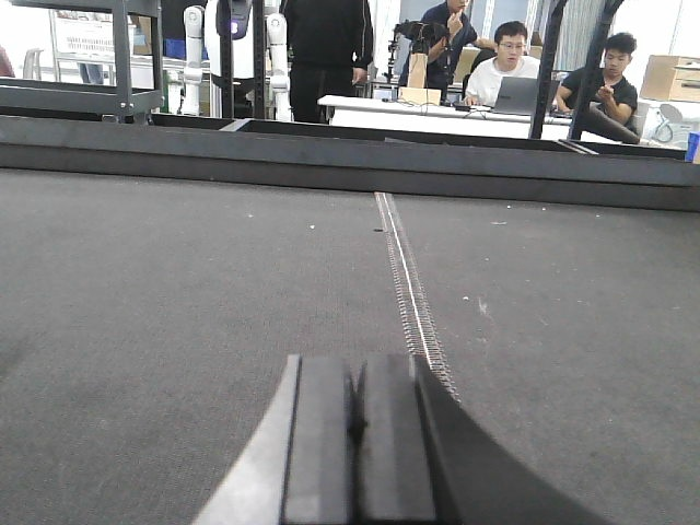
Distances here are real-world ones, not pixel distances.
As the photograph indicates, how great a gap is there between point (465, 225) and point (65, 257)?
49.2 centimetres

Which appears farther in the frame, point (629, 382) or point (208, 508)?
point (629, 382)

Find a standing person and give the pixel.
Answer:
[323, 44]

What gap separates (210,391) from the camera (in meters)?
0.369

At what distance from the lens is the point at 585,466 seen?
1.071 ft

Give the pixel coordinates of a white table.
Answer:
(438, 115)

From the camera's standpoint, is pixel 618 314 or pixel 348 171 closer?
pixel 618 314

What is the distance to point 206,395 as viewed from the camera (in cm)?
36.5

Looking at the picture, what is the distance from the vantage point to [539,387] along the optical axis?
0.401 m

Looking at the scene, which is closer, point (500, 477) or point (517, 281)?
point (500, 477)

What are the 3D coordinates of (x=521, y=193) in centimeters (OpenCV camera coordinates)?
(28.9, -8.6, 90.7)

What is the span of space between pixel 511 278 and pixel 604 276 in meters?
0.111

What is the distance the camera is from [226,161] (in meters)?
0.917

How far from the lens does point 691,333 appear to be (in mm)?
494

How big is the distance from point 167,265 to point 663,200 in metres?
0.796

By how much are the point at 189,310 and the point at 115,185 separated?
46.0 cm

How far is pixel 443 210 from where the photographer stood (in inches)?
32.39

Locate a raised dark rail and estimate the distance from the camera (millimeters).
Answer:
[351, 163], 883 millimeters

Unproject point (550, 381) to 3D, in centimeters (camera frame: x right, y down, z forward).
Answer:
(15.2, 10.3, 40.9)

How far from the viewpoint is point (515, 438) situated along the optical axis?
347 millimetres
